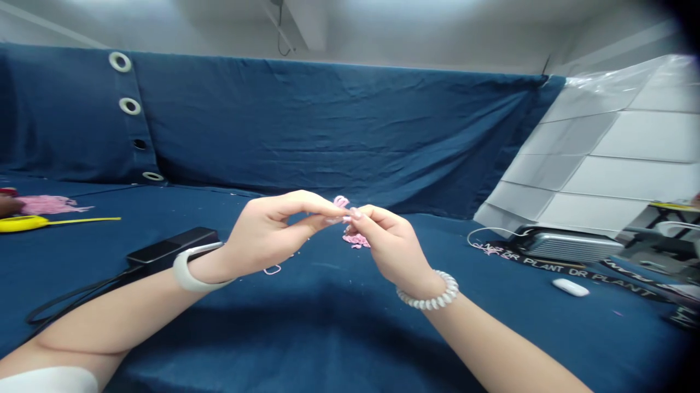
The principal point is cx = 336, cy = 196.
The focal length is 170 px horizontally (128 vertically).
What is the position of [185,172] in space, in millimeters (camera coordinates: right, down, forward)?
(-678, -140, 773)

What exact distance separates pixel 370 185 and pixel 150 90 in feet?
3.09

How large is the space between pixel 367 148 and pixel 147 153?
92.5 centimetres

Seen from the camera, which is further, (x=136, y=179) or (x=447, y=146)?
(x=136, y=179)

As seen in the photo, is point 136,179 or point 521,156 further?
point 136,179

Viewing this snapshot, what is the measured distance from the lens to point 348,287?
32.7cm

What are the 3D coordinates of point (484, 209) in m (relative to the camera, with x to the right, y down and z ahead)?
(0.633, 0.075, 0.735)

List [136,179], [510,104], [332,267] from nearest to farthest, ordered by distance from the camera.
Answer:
[332,267], [510,104], [136,179]

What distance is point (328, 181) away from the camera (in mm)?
728

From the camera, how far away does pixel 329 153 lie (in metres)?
0.67

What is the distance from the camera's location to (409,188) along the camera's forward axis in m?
0.69

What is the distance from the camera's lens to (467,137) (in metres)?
0.59

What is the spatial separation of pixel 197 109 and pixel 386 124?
0.71 metres

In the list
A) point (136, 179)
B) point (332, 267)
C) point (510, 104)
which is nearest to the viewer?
point (332, 267)

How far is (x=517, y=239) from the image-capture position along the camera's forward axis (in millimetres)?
508

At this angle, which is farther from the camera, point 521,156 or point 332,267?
point 521,156

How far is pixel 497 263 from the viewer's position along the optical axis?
1.521 ft

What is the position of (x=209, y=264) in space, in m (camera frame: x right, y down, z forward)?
(-0.109, 0.078, 0.147)

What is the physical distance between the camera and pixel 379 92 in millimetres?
548

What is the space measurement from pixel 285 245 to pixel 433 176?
68.6cm

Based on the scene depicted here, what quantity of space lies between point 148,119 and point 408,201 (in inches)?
45.41

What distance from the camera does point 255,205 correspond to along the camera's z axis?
0.444 feet

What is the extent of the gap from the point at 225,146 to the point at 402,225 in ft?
2.58
